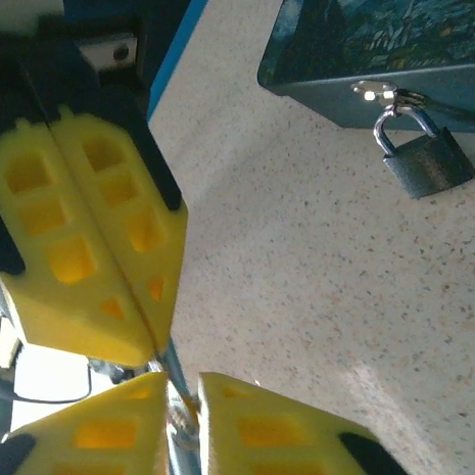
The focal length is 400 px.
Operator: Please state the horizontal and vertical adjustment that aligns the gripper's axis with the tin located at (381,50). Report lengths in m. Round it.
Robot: 0.09 meters to the right, 0.07 meters up
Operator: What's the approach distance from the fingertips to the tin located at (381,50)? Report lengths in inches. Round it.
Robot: 5 inches
